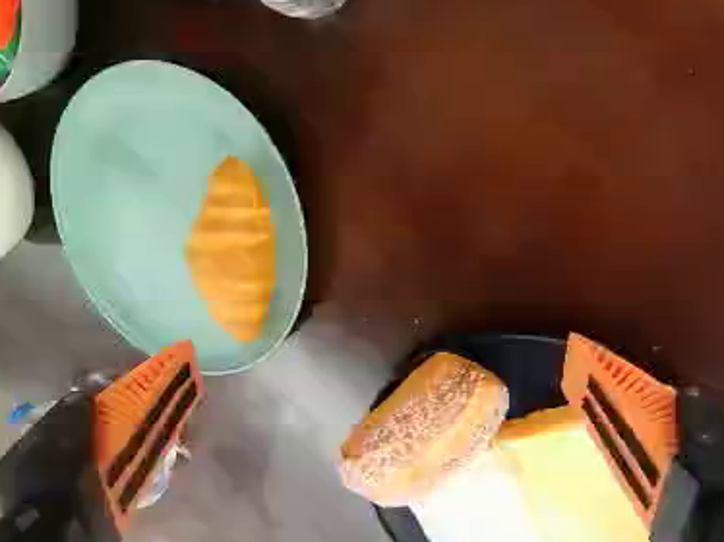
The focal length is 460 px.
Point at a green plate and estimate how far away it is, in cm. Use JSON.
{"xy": [144, 132], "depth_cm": 36.4}
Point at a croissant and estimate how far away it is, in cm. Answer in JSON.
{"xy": [231, 246], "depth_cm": 32.7}
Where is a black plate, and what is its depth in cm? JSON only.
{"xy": [527, 362], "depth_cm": 30.3}
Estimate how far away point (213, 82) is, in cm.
31.7
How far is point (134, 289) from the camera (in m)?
0.418
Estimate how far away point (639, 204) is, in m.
0.259
